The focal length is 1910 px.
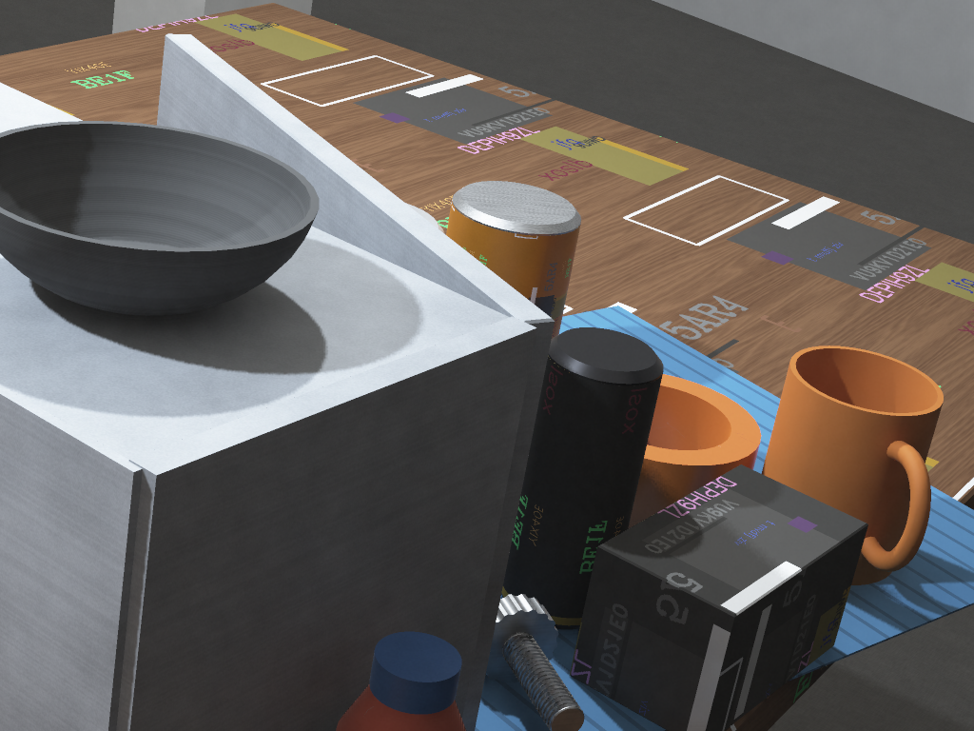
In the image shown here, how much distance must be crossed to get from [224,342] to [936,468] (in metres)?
0.588

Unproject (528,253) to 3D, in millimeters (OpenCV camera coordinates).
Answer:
(23, -62, 1050)

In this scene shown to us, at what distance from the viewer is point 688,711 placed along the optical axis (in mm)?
815

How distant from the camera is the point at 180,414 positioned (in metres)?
0.592

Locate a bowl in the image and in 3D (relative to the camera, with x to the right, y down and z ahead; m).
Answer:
(146, 208), at (-0.126, -0.058, 0.710)

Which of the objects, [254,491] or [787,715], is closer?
[254,491]

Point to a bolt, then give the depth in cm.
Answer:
(529, 661), 81.0 cm

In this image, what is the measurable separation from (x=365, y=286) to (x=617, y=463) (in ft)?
0.615

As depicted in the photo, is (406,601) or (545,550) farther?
(545,550)

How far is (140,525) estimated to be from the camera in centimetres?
56.5

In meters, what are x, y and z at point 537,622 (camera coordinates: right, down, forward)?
(0.022, 0.111, 0.828)

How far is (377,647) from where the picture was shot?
0.647 m

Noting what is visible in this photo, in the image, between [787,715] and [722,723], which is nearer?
[722,723]

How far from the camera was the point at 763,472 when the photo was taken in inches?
38.78

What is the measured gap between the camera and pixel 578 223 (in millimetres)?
1071

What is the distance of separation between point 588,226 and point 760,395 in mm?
271

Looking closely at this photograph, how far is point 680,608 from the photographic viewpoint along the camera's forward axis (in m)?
0.804

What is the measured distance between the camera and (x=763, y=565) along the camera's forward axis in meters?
0.830

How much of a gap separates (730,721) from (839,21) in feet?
12.680
